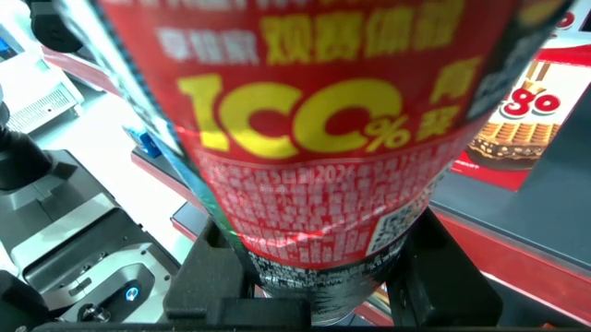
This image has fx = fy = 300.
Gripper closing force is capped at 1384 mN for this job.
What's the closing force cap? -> 1384 mN
Taking depth into account, what's the distance between the spot at (60,273) and the wafer box at (526,120), in metres? Answer in a sentence. -> I get 0.556 meters.
What's the distance from my viewpoint to the wafer box at (526,120), in metres? Tell me briefly. -> Around 0.227 meters.
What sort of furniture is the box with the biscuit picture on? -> A grey shelf with red edging
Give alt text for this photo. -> A black gripper holds a red-labelled container with Chinese text close to the camera, with shelves behind it.
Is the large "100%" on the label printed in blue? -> No, the "100%" is printed in yellow.
